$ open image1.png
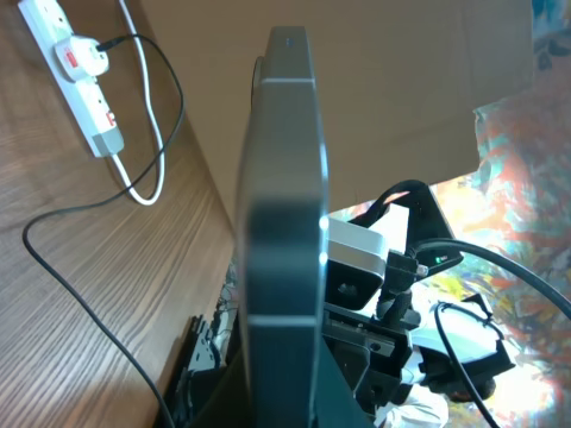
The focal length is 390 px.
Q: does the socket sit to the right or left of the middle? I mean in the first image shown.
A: left
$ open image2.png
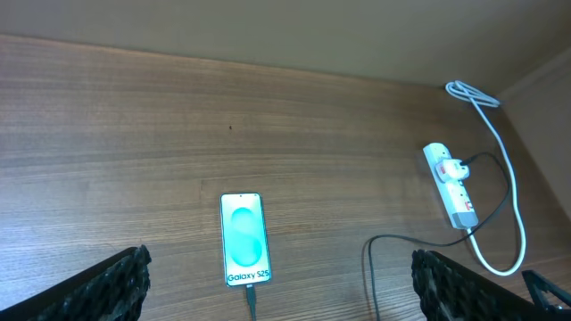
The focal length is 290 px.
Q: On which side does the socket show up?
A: right
